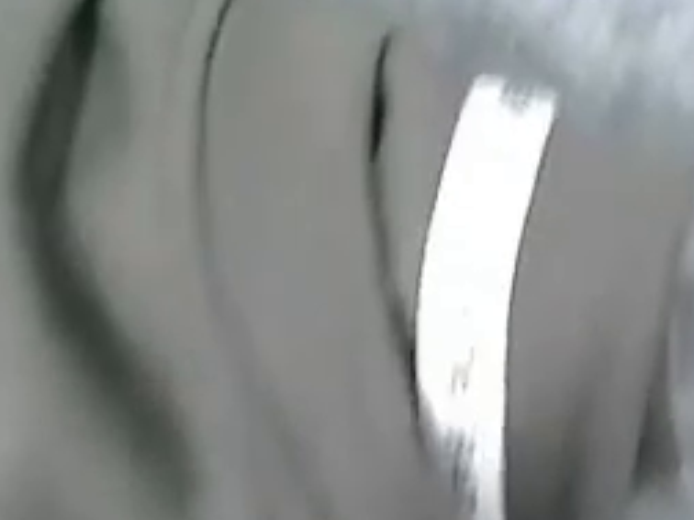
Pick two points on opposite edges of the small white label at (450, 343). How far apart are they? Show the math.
Real size ≈ 1.2 cm
Edge pixels: (416, 340), (509, 349)
Apparent size = √((509 - 416)² + (349 - 340)²) = 93 px
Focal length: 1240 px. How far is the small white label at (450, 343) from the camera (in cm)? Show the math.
Depth = focal length × real size / apparent size = 1240 × 1.2 / 93 = 16.0 cm
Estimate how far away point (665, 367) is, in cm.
17.0
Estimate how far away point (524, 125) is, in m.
0.151
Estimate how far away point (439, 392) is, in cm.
15.4
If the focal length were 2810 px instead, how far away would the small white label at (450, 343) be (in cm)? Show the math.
Depth = focal length × real size / apparent size = 2810 × 1.2 / 93 = 36.3 cm
